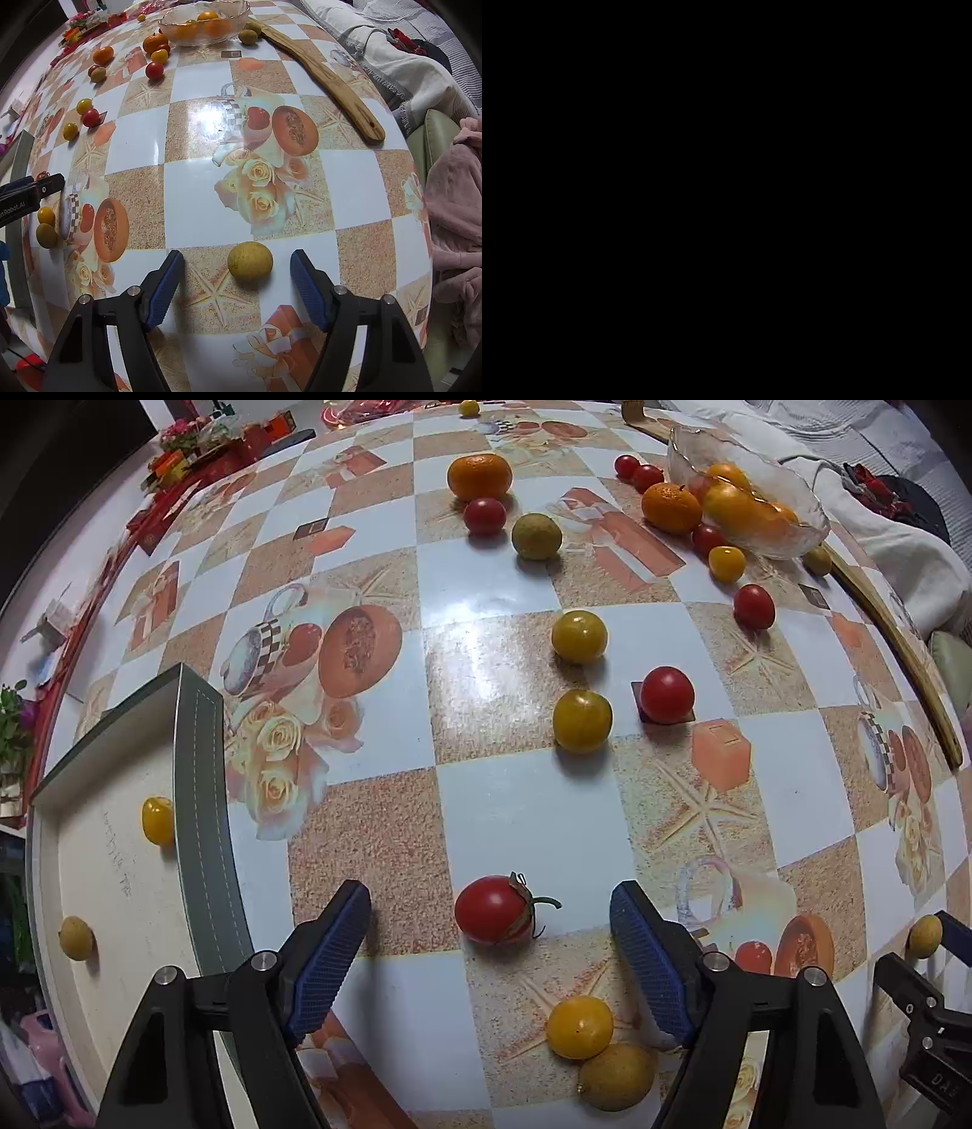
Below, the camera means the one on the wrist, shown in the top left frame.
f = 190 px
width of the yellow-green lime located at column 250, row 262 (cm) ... 3
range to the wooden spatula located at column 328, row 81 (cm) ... 14
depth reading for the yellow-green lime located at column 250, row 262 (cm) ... 10
